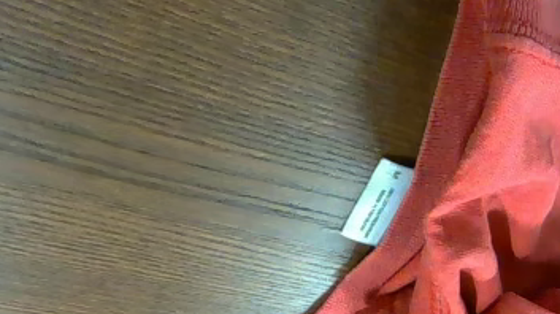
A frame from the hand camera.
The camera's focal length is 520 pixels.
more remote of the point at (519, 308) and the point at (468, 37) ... The point at (519, 308)
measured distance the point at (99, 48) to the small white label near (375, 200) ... 10.5 cm
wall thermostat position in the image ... Not found
